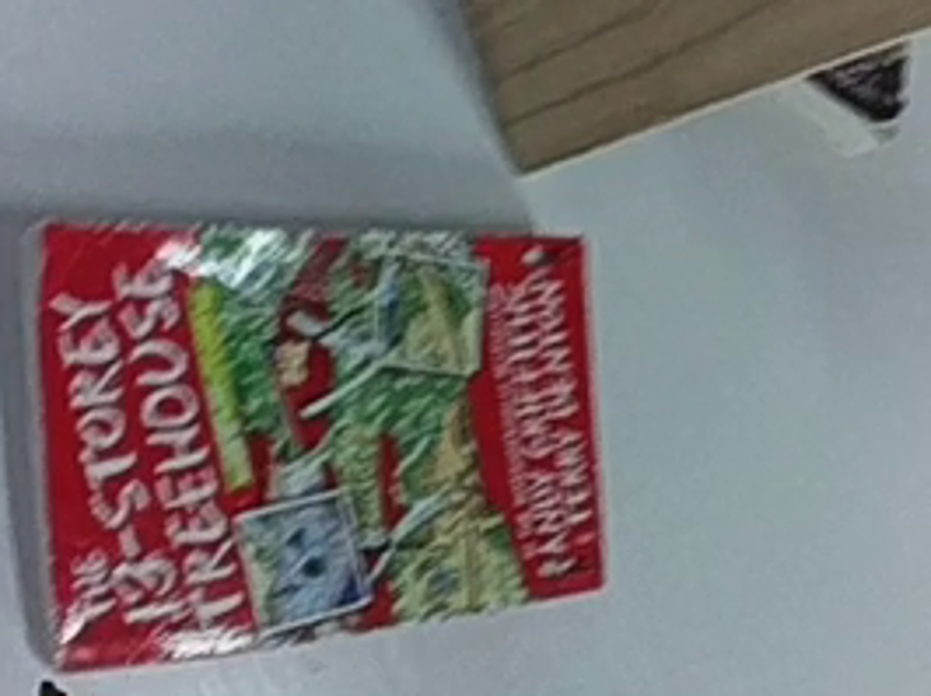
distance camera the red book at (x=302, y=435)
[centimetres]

35.7 centimetres

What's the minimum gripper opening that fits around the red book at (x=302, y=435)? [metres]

0.127 metres

